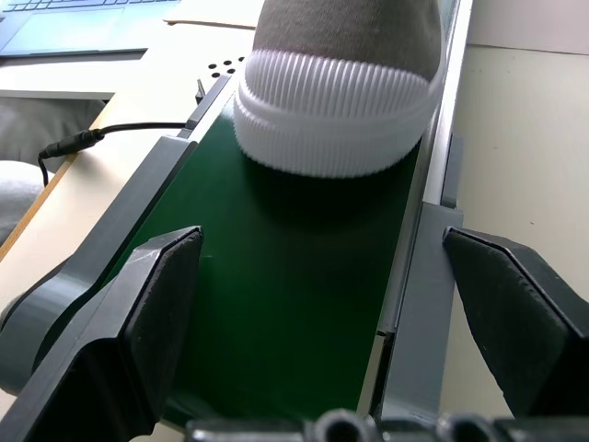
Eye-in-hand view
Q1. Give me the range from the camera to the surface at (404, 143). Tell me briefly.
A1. In this image, the depth of the surface at (404, 143) is roughly 11.4 centimetres.

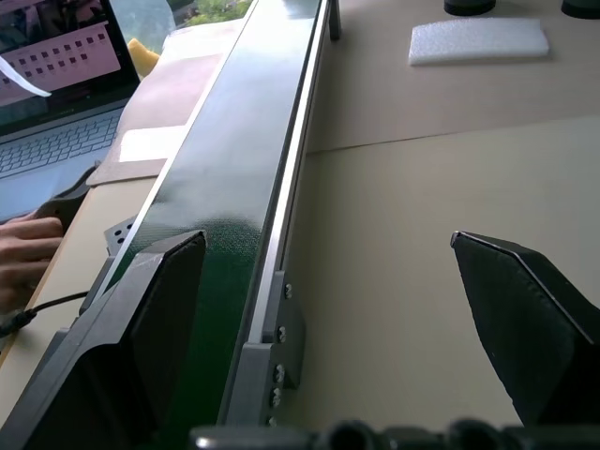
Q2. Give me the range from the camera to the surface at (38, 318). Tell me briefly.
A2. In this image, the depth of the surface at (38, 318) is roughly 27.3 centimetres.

